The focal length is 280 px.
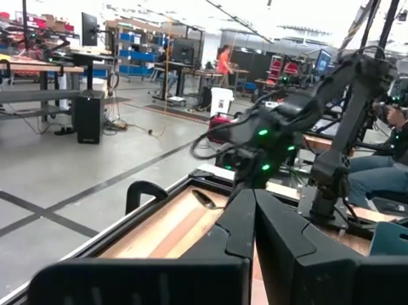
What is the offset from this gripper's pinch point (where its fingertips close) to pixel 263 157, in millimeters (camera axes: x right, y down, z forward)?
(89, -10, 393)

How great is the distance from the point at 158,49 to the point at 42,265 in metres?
4.604

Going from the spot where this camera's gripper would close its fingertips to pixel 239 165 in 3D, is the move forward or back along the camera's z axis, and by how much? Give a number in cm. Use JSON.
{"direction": "forward", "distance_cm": 40.8}

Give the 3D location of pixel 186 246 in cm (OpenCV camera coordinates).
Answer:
(-3.3, 18.2, 53.8)

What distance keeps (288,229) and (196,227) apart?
55.4cm

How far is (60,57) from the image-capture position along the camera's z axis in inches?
146.60

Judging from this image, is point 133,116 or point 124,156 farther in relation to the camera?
point 133,116

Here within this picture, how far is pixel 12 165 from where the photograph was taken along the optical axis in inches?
106.81

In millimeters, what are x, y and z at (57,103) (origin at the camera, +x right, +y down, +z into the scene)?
(-1998, -671, 3959)

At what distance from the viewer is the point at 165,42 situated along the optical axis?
5.314 m

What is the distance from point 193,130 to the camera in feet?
15.222

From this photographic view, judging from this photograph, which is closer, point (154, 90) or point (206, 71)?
point (206, 71)

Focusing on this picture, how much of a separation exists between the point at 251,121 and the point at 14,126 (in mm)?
4053

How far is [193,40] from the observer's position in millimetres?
5186

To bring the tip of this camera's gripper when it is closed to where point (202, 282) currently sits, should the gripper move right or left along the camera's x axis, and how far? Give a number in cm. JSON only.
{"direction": "left", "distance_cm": 2.1}

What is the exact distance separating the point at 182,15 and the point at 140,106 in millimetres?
1898

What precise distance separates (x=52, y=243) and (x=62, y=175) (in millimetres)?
1019

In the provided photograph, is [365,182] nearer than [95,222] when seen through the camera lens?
Yes

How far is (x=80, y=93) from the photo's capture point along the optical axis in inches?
140.91

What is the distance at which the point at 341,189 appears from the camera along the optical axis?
0.633 metres

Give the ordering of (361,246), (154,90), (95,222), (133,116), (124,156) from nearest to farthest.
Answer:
(361,246), (95,222), (124,156), (133,116), (154,90)

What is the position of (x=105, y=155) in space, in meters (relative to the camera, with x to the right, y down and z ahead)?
(-1.114, 0.034, 3.235)

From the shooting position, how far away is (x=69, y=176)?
264.1 cm

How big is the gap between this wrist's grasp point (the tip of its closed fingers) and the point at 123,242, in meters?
0.477

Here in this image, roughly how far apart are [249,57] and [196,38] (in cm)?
111.0

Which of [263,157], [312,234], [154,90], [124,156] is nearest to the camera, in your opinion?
[312,234]

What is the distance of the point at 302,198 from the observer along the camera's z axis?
2.382 ft
